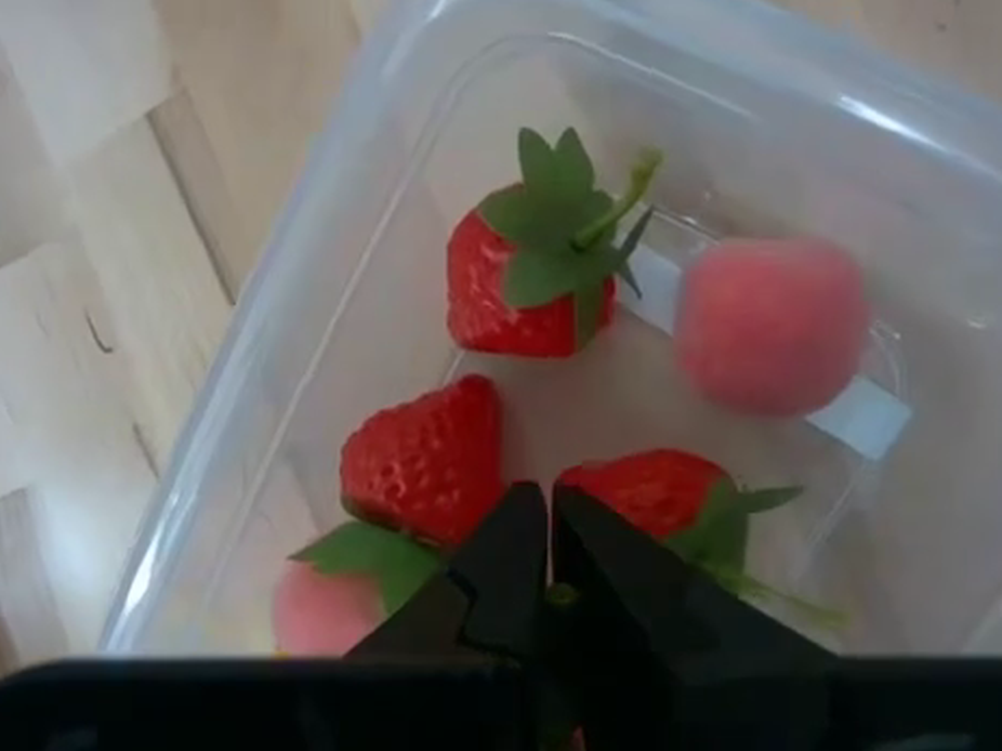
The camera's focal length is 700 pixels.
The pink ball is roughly 30 millimeters across.
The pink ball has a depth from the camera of 109 millimeters.
